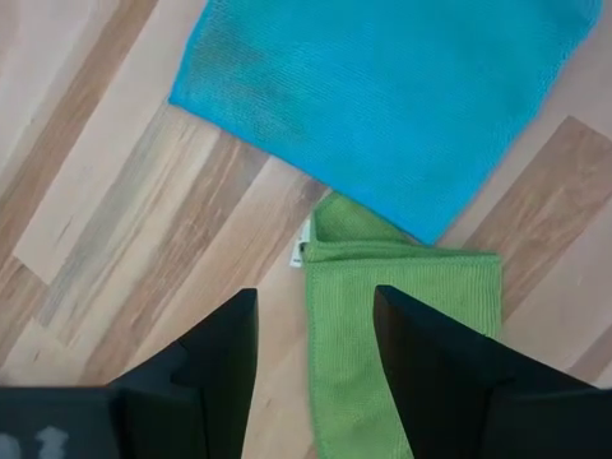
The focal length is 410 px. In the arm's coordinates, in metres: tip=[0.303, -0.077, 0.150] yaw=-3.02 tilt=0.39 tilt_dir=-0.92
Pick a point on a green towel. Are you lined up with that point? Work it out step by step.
Green towel: at (361, 255)
Where the gripper would land: (341, 262)
Gap right in the image ≈ 0.012 m
Gap up in the image ≈ 0.005 m
Image right, in the arm's axes = (cos(yaw), sin(yaw)) = (cos(-3.02), sin(-3.02)) = (-0.993, -0.121)
Image up, in the arm's axes = (-sin(yaw), cos(yaw)) = (0.121, -0.993)
Move = gap right * image right + gap up * image up = 0.012 * (-0.993, -0.121) + 0.005 * (0.121, -0.993) = (-0.011, -0.006) m
Goal = tip + move = (0.303, -0.077) + (-0.011, -0.006) = (0.292, -0.083) m
Distance to move = sqrt((-0.011)^2 + (-0.006)^2) = 0.013 m
Lined up (within 0.02 m)? 0.013 < 0.02, so yes
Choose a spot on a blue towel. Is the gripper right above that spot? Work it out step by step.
Blue towel: at (383, 89)
Where the gripper would land: (341, 262)
Gap right in the image ≈ 0.025 m
Gap up in the image ≈ 0.105 m
Image right, in the arm's axes = (cos(yaw), sin(yaw)) = (cos(-3.02), sin(-3.02)) = (-0.993, -0.121)
Image up, in the arm's axes = (-sin(yaw), cos(yaw)) = (0.121, -0.993)
Move = gap right * image right + gap up * image up = 0.025 * (-0.993, -0.121) + 0.105 * (0.121, -0.993) = (-0.012, -0.107) m
Goal = tip + move = (0.303, -0.077) + (-0.012, -0.107) = (0.291, -0.184) m
Distance to move = sqrt((-0.012)^2 + (-0.107)^2) = 0.108 m
Lined up (within 0.02 m)? 0.108 >= 0.02, so no
